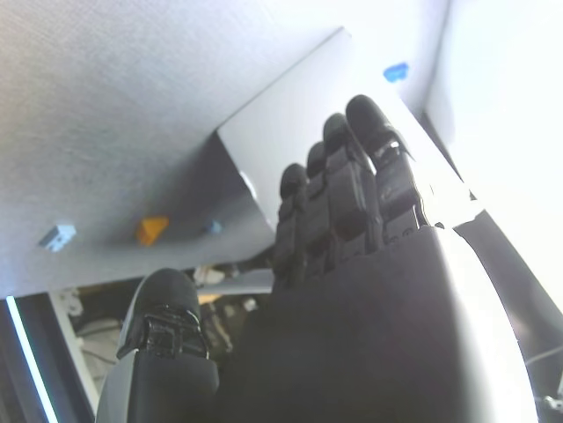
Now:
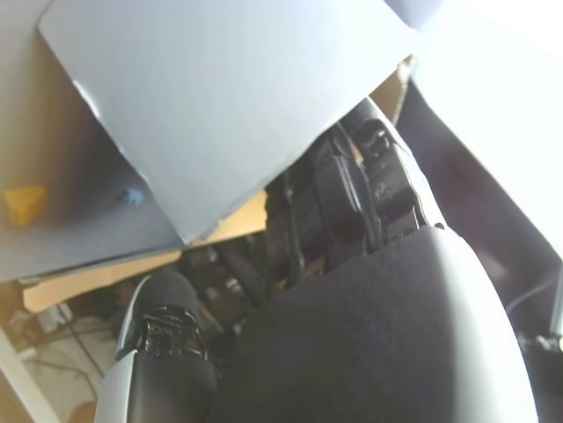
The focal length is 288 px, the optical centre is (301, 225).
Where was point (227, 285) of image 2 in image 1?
[245, 305]
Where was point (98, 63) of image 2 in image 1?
[260, 165]
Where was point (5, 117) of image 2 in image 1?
[171, 177]
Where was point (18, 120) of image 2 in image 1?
[177, 178]
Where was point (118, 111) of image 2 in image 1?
[270, 197]
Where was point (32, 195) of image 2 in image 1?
[160, 224]
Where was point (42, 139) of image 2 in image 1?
[183, 189]
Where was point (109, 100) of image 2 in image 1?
[264, 189]
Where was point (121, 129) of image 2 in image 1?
[270, 208]
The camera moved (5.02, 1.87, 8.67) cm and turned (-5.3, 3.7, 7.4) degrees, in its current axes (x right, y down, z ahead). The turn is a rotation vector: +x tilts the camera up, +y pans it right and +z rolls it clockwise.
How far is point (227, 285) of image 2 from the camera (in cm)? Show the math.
Match in image 1: (245, 305)
Lens distortion: small
With the camera's turn undone = (245, 305) rotated by (5.3, -3.7, -7.4) degrees = (236, 285)
Shift in x = 236 - 227 = 9 px, too small to triangulate
Depth ~ 230.6 cm
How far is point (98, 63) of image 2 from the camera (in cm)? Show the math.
Match in image 1: (260, 165)
Lens distortion: small
With the camera's turn undone = (260, 165) rotated by (5.3, -3.7, -7.4) degrees = (230, 143)
Shift in x = 230 - 98 = 132 px
Pixels from centre = 230 - 301 = -71 px
Depth = (focal length * move right - pixels from centre * move ahead) / shift = (288 * 5.02 - (-71) * 8.67) / 132 = (1445.76 - (-615.57)) / 132 = 2061.33 / 132 = 15.6 cm
